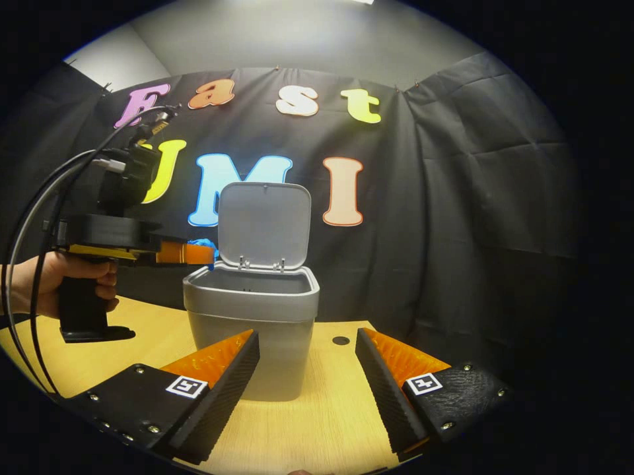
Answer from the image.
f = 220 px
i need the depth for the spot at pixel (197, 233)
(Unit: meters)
The spot at pixel (197, 233) sits about 0.639 m away.

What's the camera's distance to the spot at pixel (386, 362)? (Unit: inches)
3.6 in from the camera.

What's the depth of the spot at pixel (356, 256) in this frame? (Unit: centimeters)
77.1 cm or so.

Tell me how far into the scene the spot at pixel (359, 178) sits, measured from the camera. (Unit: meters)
Looks like 0.768 m.

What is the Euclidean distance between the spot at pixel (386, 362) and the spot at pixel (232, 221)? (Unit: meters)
~0.408 m

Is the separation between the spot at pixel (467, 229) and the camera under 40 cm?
no

